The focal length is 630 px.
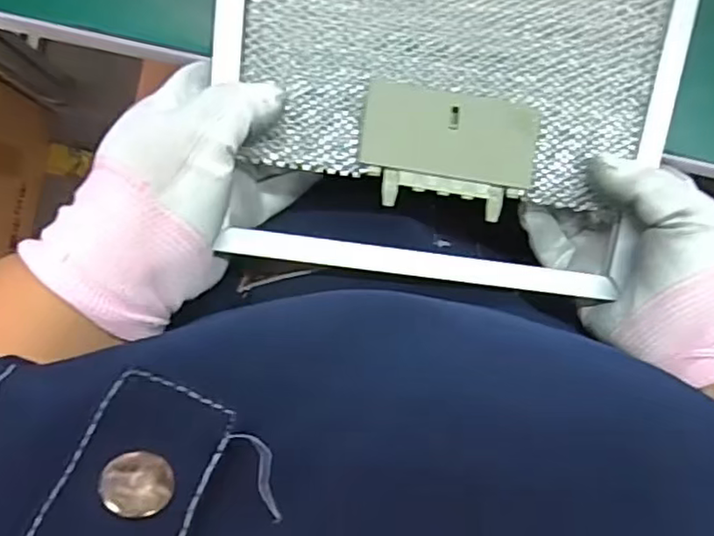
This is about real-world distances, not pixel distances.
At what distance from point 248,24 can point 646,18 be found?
194 mm

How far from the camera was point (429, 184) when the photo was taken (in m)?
0.307

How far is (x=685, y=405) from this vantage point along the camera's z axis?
0.207 m

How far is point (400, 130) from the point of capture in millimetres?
305

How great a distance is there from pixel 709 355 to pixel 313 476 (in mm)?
205

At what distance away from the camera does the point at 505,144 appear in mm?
308

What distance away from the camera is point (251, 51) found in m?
0.302

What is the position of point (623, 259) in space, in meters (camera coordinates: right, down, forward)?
(0.132, -0.004, 0.309)

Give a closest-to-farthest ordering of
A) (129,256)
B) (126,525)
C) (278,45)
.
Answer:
(126,525) → (129,256) → (278,45)

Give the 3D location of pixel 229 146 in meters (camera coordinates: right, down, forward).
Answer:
(-0.052, -0.049, 0.264)

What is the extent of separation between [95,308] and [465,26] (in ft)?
0.704

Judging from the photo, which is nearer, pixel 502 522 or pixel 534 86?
pixel 502 522

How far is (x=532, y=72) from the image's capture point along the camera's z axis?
0.319 metres

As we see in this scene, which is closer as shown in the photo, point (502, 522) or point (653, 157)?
point (502, 522)

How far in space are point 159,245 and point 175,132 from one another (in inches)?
1.78

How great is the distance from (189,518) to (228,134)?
17.1cm

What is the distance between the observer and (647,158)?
312mm

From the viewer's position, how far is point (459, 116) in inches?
12.12

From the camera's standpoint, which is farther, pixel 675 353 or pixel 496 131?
pixel 496 131

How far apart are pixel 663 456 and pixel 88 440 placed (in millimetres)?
152

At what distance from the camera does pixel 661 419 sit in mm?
193

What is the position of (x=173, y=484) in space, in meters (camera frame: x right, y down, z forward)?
(-0.039, 0.047, 0.135)

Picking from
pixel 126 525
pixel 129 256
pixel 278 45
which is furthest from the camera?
pixel 278 45
